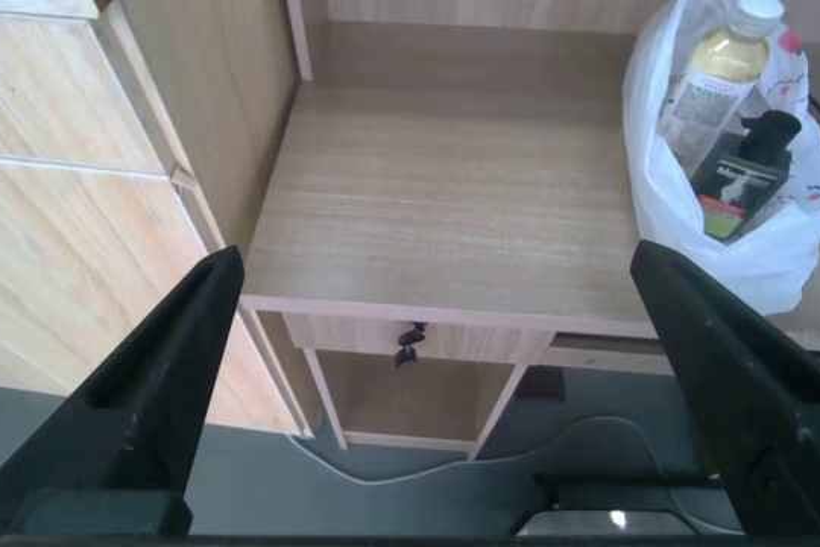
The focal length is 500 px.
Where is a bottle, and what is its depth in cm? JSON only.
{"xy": [728, 63], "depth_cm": 45.6}
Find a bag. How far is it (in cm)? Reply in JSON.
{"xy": [764, 265], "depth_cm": 40.2}
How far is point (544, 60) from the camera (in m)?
0.686
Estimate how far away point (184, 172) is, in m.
0.434
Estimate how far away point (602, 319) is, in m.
0.467
